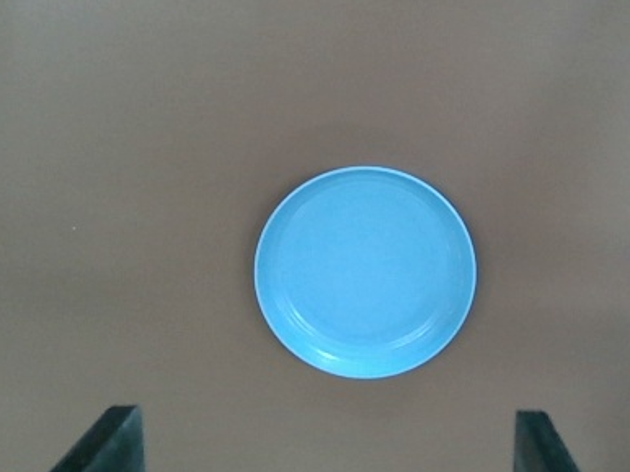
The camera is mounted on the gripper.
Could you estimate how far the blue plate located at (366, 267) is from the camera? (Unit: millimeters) ~585 mm.
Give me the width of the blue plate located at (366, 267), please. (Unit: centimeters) ~20.1 cm.
